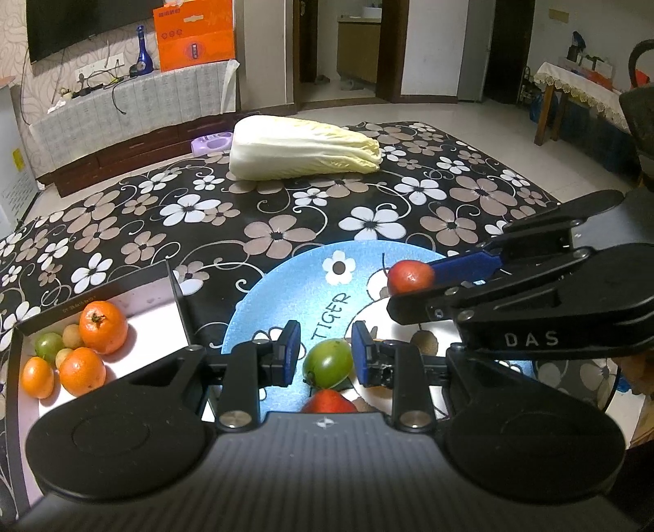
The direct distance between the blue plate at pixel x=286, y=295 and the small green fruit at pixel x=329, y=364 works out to 0.069 m.
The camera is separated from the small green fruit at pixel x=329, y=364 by 0.173 m.
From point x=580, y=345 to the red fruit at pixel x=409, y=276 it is 0.109 m.
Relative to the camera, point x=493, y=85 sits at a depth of 2.904 m.
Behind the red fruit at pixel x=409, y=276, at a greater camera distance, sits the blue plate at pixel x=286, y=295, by 0.053 m.
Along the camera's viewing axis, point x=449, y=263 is 0.177 m out.
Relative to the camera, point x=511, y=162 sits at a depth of 1.679 m.
